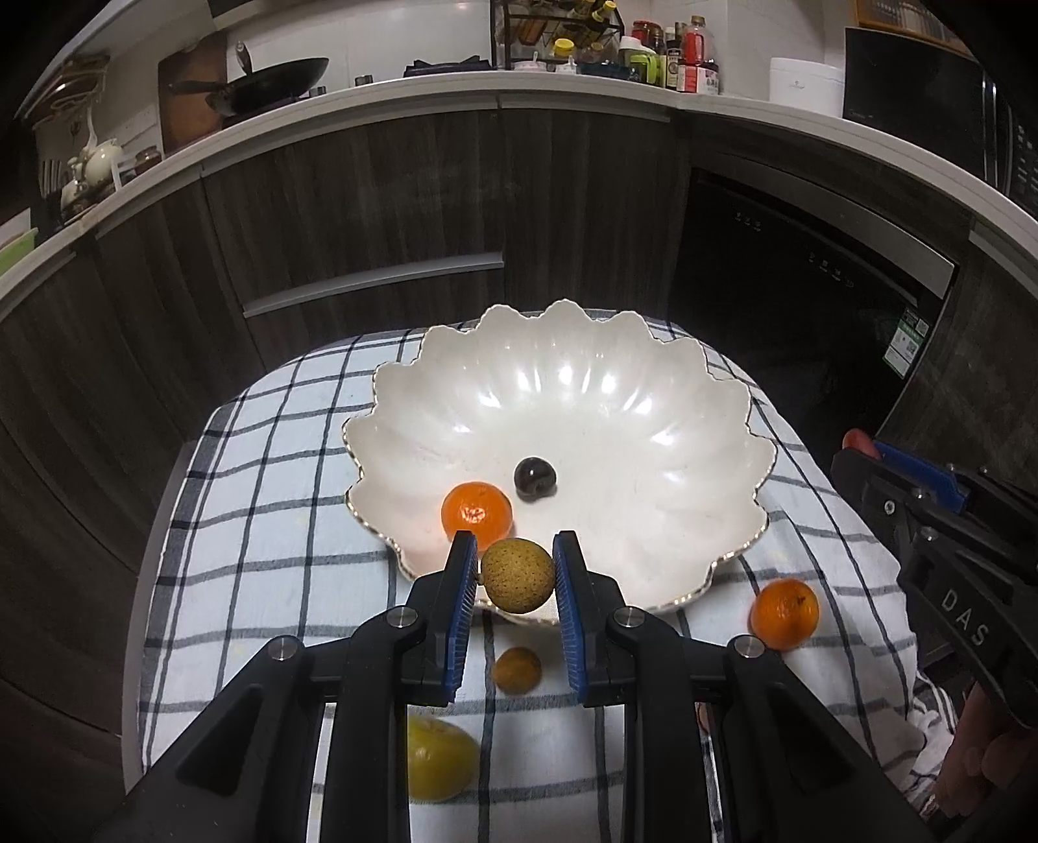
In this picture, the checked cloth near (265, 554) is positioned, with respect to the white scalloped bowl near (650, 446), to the left.
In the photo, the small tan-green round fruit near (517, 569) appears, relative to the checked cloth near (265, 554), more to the right.
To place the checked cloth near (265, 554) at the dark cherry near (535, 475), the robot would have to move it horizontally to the right in the image.
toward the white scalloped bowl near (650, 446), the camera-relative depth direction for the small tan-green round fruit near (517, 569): farther
